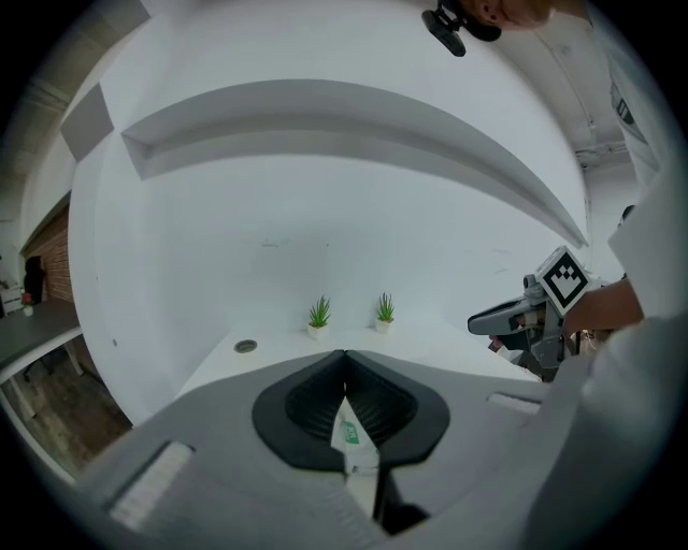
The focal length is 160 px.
Along the camera's viewing axis, the spot at pixel (261, 259) is 18.2 inches out.
Along the camera's viewing axis, the spot at pixel (457, 359) is 14.5 inches out.
Along the camera's viewing axis, the spot at pixel (196, 223) is 15.9 inches out.
